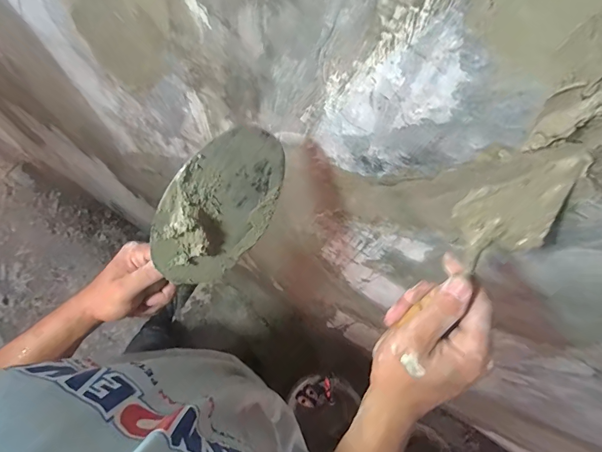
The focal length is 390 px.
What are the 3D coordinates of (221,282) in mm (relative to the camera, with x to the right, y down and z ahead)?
(-293, 205, 1406)

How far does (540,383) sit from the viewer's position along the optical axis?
2.234ft

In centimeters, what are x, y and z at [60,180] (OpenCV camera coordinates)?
(-130.0, -24.8, 202.1)

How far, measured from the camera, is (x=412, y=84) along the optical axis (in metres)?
0.270

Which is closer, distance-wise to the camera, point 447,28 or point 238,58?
point 447,28

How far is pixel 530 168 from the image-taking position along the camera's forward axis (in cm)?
27.7

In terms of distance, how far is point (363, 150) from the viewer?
37.5 cm

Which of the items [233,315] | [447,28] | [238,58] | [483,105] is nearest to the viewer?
[447,28]

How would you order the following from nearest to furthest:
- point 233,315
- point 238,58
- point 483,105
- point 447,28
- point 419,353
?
point 447,28
point 483,105
point 419,353
point 238,58
point 233,315

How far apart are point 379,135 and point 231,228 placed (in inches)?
6.35

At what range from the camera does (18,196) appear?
2.042m

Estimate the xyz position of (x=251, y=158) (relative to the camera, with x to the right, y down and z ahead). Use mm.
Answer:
(-45, -61, 346)

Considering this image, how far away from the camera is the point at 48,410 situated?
240 mm

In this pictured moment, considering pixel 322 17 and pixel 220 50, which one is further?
pixel 220 50

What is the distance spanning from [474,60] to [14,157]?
250.0cm

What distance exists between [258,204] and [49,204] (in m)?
2.111

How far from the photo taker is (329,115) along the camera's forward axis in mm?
356

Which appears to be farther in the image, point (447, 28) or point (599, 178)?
point (599, 178)

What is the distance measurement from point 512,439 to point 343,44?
1334 mm

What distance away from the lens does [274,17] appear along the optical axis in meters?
0.274

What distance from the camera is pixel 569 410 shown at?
0.698 m

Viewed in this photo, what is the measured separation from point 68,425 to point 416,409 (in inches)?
10.01

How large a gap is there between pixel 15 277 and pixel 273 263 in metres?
1.557
